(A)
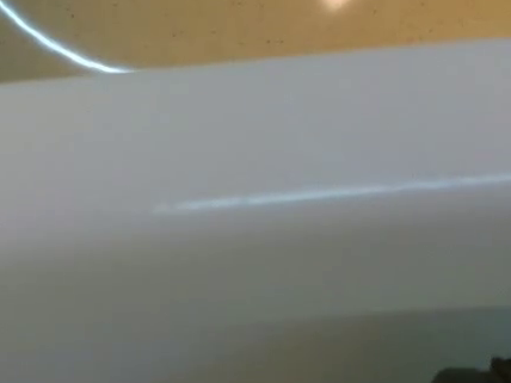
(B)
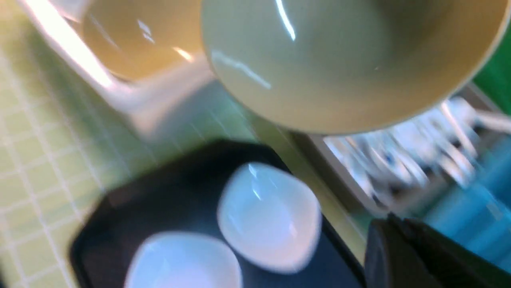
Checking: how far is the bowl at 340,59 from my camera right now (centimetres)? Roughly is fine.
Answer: 29 centimetres
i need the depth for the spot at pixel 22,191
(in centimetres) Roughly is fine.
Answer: 47 centimetres
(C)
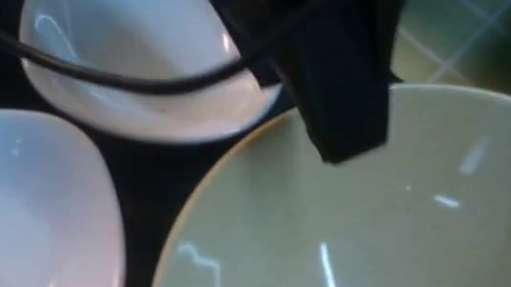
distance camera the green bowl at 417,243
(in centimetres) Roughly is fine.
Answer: 38 centimetres
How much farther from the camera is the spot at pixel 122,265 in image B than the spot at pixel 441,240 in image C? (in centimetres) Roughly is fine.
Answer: 6 centimetres
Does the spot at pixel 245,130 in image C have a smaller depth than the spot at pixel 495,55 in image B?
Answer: Yes
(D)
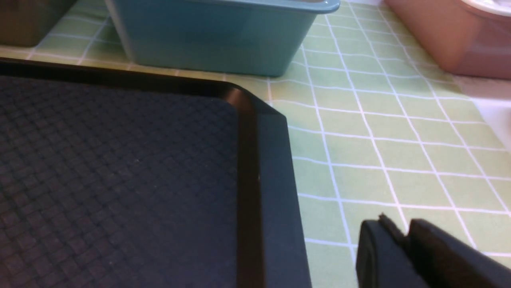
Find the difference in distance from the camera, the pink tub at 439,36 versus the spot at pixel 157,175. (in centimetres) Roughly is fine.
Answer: 18 centimetres
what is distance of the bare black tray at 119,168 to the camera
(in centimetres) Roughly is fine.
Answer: 27 centimetres
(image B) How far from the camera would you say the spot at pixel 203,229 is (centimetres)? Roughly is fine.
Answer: 48 centimetres
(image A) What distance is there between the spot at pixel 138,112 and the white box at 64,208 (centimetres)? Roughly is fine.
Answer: 2 centimetres
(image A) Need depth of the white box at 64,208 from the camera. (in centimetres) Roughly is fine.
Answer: 12 centimetres
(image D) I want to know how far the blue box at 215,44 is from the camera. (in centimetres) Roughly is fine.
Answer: 36 centimetres
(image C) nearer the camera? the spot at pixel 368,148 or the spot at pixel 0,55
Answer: The spot at pixel 368,148
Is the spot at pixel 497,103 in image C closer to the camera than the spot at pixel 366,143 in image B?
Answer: Yes
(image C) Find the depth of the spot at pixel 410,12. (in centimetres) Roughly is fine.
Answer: 48 centimetres
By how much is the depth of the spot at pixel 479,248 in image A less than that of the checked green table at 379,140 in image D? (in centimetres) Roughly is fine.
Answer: 21 centimetres
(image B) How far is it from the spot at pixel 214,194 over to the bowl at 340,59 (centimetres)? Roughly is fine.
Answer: 29 centimetres
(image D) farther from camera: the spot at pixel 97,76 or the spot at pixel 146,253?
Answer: The spot at pixel 97,76
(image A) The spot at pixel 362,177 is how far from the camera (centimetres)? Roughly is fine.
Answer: 13 centimetres
